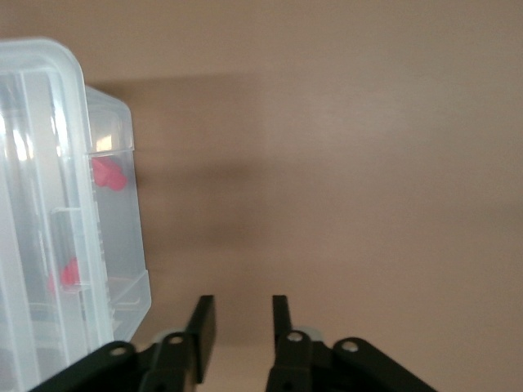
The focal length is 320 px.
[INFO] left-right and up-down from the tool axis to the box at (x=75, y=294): left by 17.2cm, then down by 5.2cm
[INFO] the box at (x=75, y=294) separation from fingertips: 22.9cm
